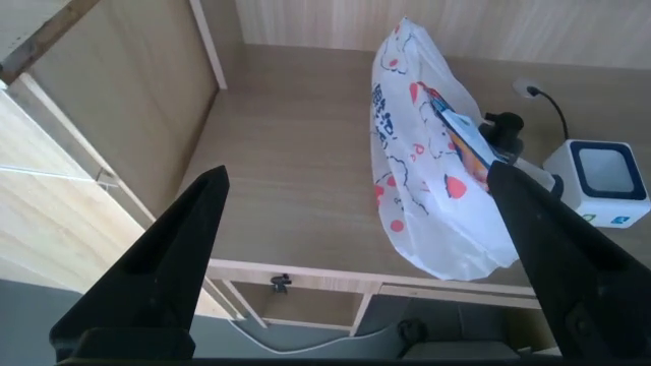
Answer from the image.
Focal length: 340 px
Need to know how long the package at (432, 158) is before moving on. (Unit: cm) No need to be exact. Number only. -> 36
